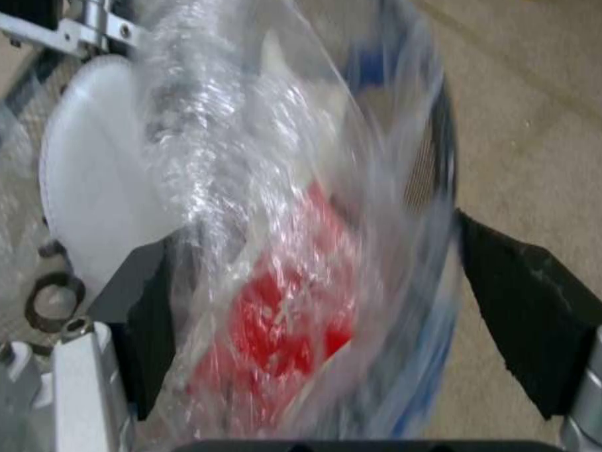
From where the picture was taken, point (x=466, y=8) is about 91 centimeters away.
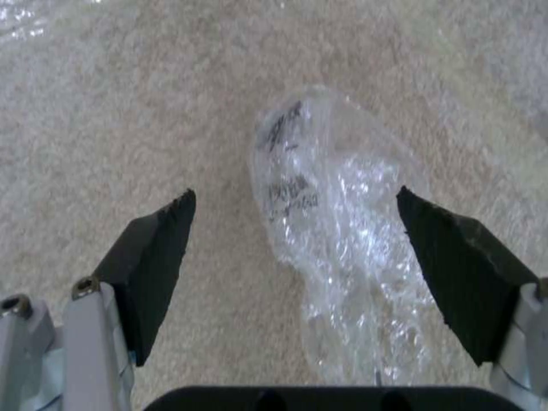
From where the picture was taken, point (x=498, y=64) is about 24 centimeters away.
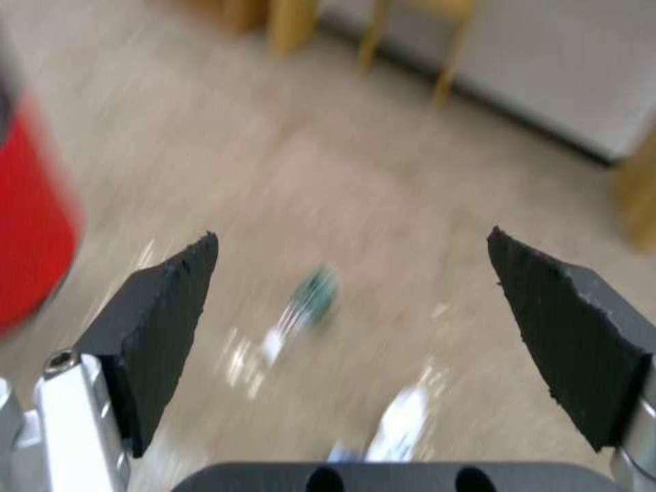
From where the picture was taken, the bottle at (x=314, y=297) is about 60 centimeters away.
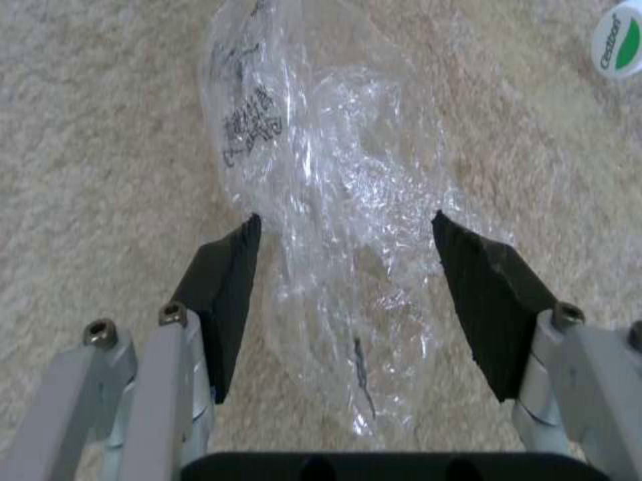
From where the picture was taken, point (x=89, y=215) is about 14 centimeters away.
